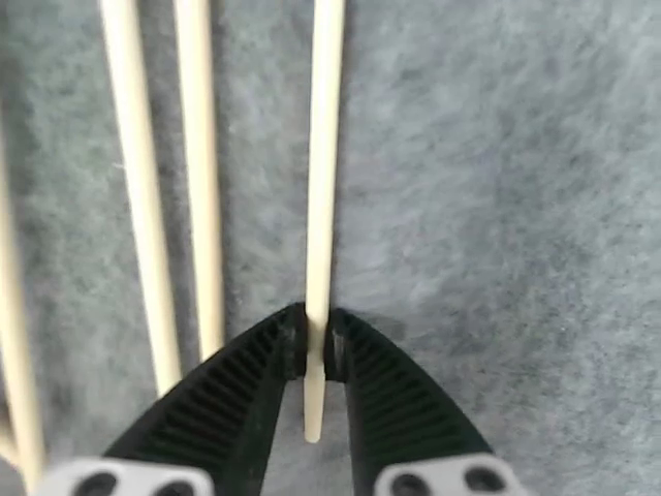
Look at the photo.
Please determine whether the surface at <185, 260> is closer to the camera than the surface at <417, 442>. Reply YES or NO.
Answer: NO.
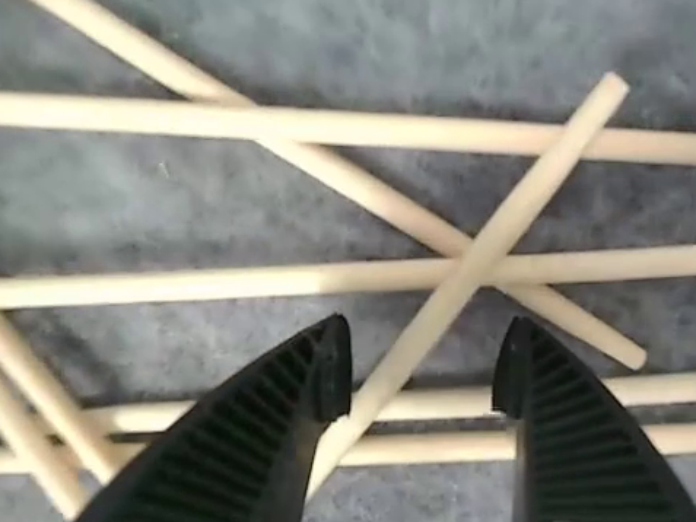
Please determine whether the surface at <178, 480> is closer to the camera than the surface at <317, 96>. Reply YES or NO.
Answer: YES.
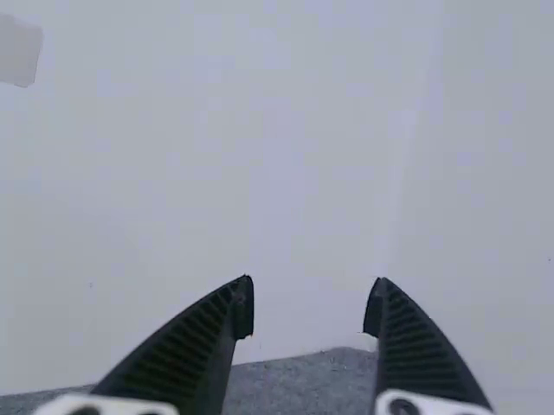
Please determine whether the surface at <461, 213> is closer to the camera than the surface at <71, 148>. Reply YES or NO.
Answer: NO.
